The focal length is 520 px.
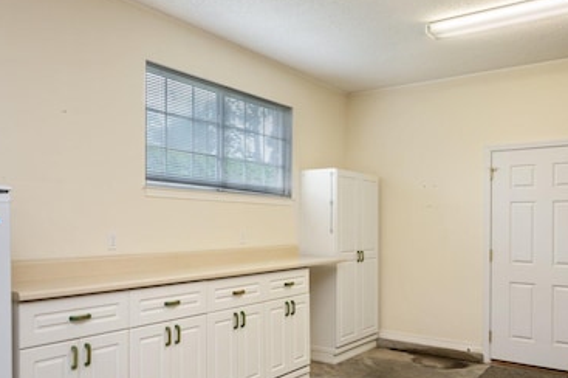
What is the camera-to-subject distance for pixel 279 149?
17.0ft

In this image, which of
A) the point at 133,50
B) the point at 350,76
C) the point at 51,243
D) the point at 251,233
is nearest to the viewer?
the point at 51,243

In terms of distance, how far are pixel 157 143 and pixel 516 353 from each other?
12.7 ft

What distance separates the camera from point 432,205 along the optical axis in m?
5.60

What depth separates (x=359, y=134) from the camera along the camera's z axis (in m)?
6.12

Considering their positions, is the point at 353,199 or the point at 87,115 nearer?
the point at 87,115

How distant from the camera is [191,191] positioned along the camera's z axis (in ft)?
13.2

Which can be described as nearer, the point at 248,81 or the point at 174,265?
the point at 174,265

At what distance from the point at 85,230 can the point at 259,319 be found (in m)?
1.40

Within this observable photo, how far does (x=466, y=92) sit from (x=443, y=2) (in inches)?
74.6

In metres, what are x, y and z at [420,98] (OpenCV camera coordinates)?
(1.45, -0.95, 5.74)

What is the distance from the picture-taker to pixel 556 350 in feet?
15.8

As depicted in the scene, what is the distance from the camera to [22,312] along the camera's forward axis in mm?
2353

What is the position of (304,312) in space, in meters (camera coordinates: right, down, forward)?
(0.16, 1.03, 4.27)

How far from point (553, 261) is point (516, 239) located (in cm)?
37

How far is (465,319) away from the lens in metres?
5.30

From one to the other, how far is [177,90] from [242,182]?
1.03m

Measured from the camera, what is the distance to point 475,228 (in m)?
5.32

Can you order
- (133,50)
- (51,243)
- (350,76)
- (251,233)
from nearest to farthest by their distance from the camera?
(51,243) < (133,50) < (251,233) < (350,76)

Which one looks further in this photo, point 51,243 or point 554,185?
point 554,185

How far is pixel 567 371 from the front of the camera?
475 cm

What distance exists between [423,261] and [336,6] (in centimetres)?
295

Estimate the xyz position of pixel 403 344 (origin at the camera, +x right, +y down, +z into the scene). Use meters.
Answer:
(1.28, 1.69, 5.56)
